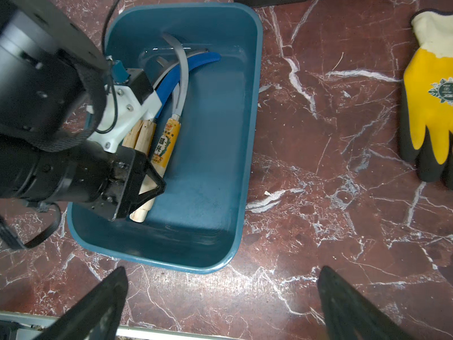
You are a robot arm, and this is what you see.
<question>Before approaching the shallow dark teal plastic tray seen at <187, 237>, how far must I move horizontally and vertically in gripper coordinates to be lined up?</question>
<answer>left by 0.055m and down by 0.140m</answer>
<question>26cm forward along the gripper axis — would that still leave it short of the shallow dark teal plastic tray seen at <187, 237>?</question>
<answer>no</answer>
